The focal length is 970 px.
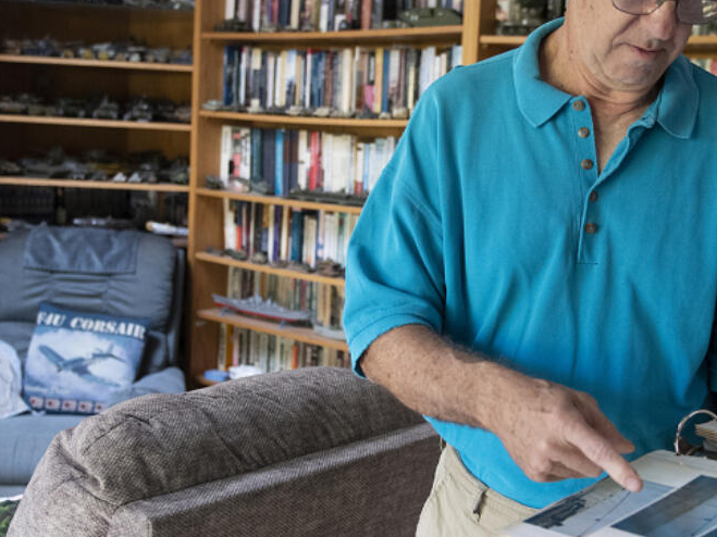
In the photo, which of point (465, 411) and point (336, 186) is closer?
point (465, 411)

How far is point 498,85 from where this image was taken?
3.78 ft

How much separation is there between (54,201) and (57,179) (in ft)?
0.86

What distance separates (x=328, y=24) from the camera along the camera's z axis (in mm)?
3798

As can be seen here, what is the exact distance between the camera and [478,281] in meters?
1.11

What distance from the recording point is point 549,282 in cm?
106

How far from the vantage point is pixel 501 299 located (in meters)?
1.09

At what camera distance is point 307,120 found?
12.5 ft

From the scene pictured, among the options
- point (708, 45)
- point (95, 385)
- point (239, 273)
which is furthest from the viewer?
point (239, 273)

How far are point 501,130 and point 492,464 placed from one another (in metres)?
0.38

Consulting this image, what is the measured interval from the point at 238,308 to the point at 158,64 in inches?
43.1

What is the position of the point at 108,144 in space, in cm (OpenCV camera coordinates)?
(-119, -60, 469)

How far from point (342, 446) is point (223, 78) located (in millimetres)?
2980

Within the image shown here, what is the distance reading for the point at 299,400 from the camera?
1531 mm

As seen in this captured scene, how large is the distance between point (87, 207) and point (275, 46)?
1.10 metres

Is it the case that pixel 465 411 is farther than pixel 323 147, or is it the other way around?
pixel 323 147

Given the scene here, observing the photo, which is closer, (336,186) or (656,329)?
(656,329)

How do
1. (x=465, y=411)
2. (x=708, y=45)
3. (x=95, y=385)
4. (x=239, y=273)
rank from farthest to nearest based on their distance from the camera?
(x=239, y=273), (x=95, y=385), (x=708, y=45), (x=465, y=411)

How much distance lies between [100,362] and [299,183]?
105 centimetres

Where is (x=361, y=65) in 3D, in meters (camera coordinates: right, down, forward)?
(0.01, -0.78, 3.74)

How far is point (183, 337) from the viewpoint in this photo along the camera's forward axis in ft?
14.2

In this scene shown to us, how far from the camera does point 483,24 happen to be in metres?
3.27

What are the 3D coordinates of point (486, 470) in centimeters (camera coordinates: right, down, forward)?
(15, 23, 111)
